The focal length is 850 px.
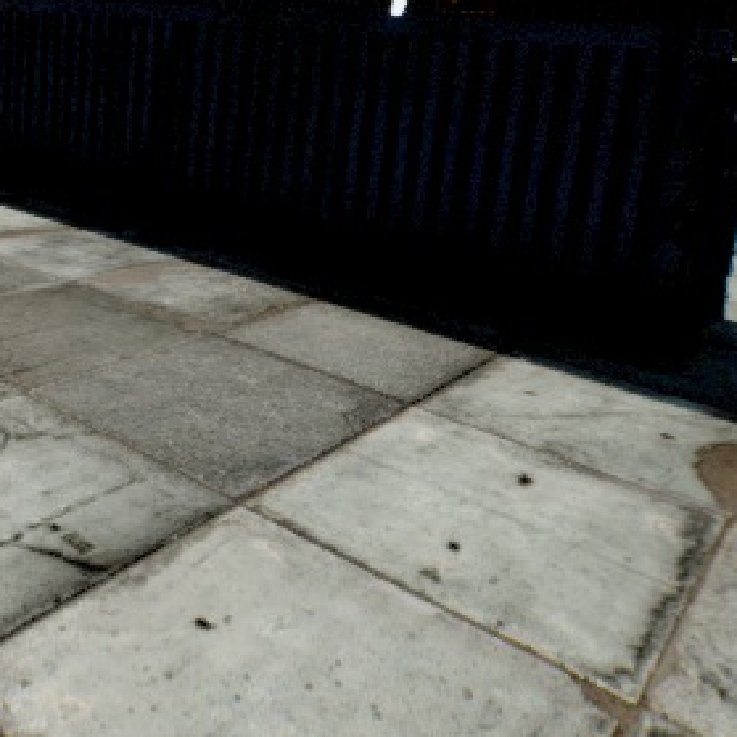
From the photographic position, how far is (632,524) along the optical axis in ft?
17.9

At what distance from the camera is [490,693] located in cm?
390

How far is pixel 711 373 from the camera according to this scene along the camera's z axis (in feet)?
27.4

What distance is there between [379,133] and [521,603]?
583cm

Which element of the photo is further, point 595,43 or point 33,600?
point 595,43

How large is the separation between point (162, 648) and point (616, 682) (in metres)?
1.92

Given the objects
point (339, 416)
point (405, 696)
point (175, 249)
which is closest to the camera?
point (405, 696)

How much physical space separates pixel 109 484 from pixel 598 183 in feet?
17.7

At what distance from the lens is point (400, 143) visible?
8959mm

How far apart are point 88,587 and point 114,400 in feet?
6.87

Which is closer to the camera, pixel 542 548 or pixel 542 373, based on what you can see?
pixel 542 548

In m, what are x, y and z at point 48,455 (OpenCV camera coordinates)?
(-1.93, 0.51, 5.05)

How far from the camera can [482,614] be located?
4.39 metres

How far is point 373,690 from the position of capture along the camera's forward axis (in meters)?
3.78

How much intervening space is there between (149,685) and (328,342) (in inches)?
175

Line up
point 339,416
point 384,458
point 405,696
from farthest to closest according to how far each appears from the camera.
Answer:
point 339,416 > point 384,458 > point 405,696

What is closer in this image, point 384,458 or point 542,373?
point 384,458

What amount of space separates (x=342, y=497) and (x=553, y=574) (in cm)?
117

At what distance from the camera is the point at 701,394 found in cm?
777

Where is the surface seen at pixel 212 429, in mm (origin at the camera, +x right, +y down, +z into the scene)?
(-1060, 372, 5723)

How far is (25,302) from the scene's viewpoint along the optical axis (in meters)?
7.56

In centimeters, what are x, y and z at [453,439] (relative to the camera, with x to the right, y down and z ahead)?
(53, 43, 616)

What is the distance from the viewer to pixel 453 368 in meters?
7.52
